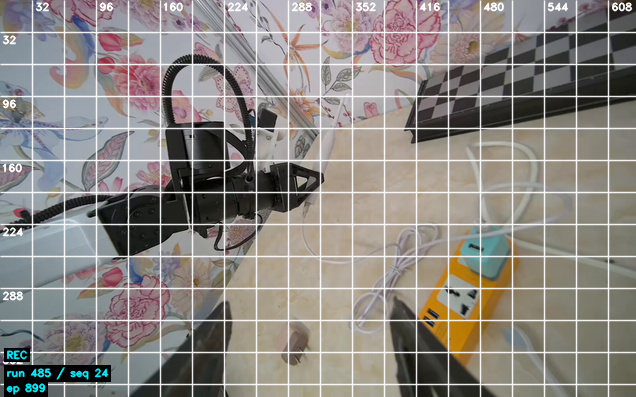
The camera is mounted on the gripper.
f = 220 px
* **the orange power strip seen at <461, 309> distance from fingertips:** 22.8 cm
